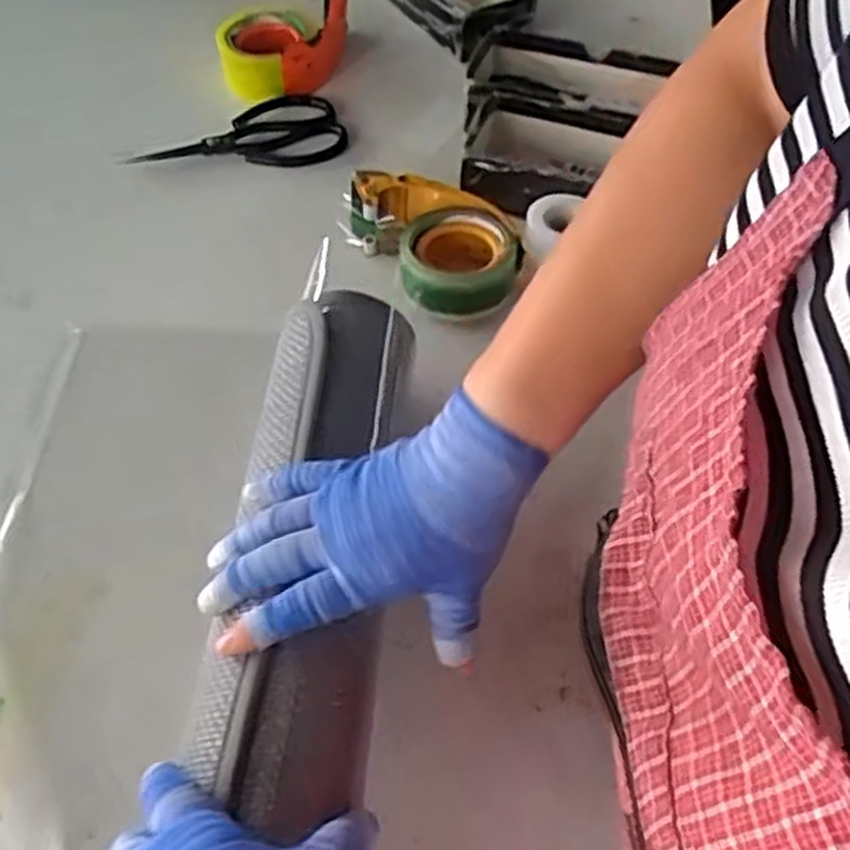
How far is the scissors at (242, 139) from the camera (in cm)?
84.0
